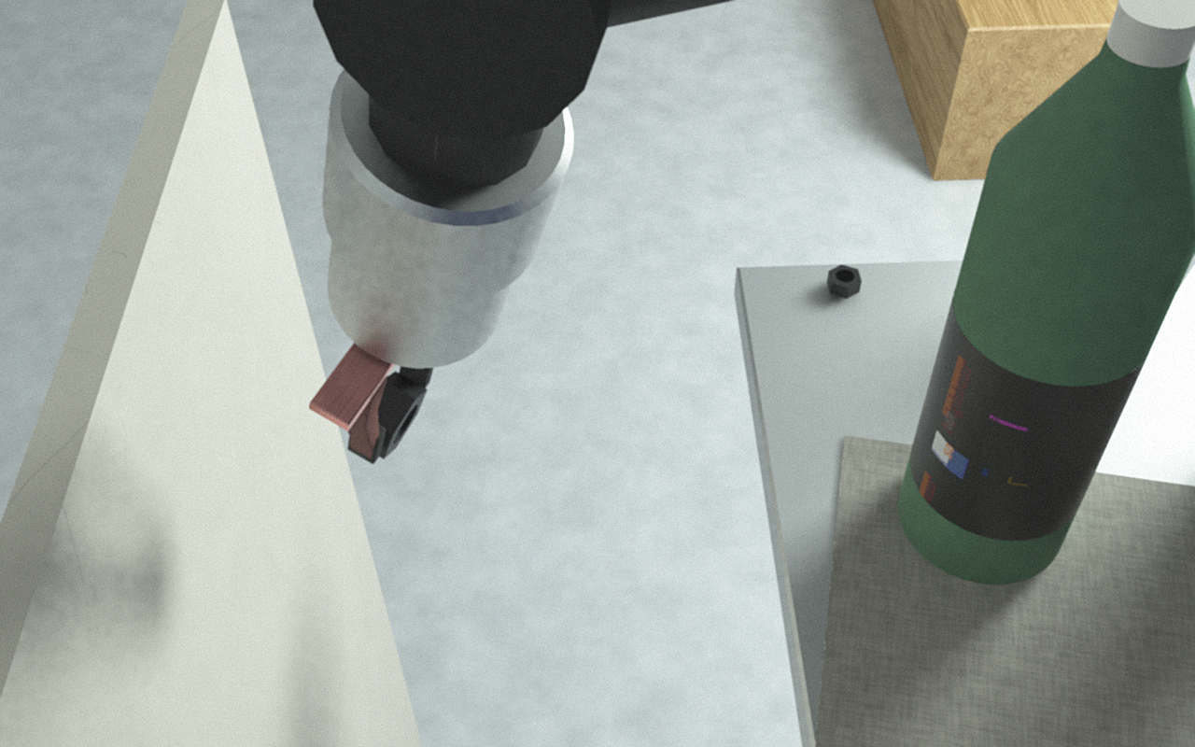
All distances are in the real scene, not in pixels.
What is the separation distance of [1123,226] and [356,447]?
0.32m

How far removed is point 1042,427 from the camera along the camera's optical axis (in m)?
0.55

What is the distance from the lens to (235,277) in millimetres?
676

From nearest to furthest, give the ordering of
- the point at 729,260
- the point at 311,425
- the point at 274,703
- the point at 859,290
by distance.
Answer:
the point at 274,703
the point at 859,290
the point at 311,425
the point at 729,260

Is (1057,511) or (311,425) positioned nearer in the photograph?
(1057,511)

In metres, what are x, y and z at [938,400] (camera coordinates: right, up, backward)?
(0.163, -0.013, -0.595)

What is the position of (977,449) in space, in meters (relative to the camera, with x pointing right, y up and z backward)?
(0.177, -0.036, -0.582)

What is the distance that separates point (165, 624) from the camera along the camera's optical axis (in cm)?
54.8

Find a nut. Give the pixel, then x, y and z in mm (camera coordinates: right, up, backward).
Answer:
(847,276), at (161, 62, -803)

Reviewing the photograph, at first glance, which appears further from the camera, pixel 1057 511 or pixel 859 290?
pixel 859 290

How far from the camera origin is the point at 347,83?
364 mm

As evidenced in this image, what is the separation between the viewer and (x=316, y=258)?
2163 mm

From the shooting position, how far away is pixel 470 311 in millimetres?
415

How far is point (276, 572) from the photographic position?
74.4 centimetres

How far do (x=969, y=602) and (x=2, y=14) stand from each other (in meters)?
2.70

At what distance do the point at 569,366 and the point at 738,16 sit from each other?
3.516ft

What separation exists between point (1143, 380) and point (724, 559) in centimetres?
102.9

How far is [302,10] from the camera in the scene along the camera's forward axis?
2703mm
